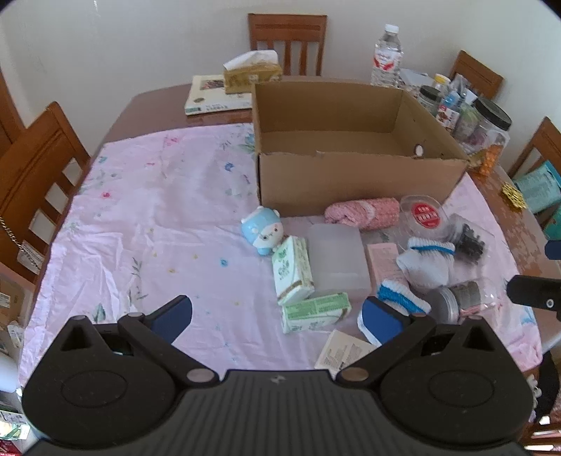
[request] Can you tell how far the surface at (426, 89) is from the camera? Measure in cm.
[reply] 52.1
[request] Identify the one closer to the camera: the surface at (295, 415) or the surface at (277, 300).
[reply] surface at (295, 415)
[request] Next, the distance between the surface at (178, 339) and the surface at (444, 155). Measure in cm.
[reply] 44.5
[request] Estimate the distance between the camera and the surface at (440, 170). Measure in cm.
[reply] 29.4
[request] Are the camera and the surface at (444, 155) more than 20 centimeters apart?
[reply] Yes
